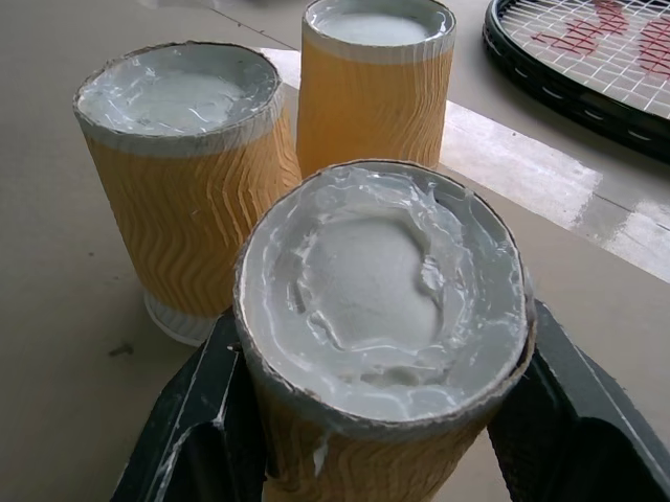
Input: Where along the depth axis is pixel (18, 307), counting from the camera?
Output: It's roughly 16.0 centimeters from the lens.
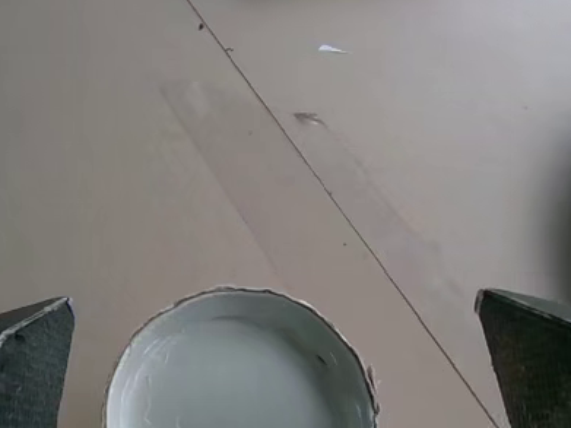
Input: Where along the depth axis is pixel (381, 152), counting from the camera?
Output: It's roughly 25.0 centimeters from the lens.
